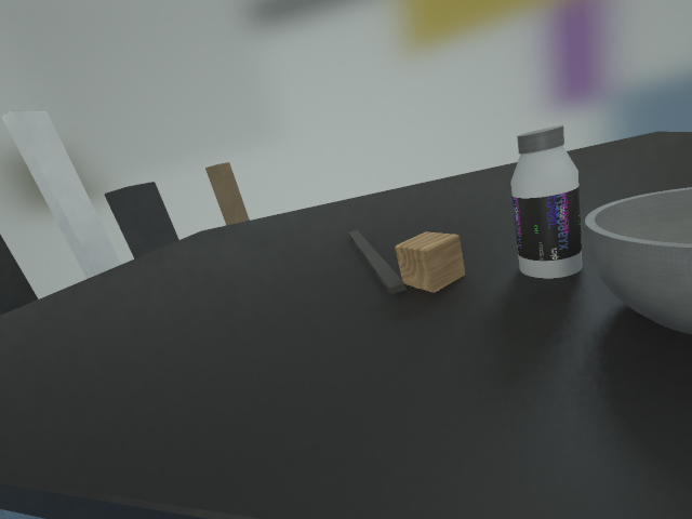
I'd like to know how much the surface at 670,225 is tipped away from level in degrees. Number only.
78
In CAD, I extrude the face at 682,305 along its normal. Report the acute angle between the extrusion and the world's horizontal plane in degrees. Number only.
21
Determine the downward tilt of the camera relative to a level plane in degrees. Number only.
17
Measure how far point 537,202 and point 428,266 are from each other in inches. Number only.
3.7
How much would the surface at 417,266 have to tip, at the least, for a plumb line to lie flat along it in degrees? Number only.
0
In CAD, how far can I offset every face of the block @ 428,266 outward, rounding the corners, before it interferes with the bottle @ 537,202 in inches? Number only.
1.8
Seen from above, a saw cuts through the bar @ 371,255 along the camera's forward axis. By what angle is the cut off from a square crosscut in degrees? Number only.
82
